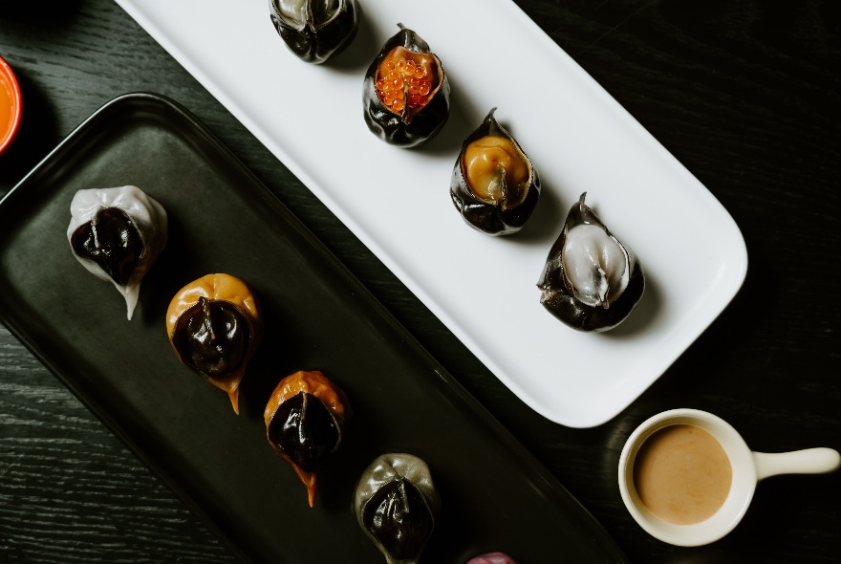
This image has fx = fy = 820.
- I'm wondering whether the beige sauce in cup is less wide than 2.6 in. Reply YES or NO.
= YES.
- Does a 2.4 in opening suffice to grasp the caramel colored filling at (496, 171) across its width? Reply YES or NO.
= YES.
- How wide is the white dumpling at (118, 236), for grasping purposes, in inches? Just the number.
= 1.9
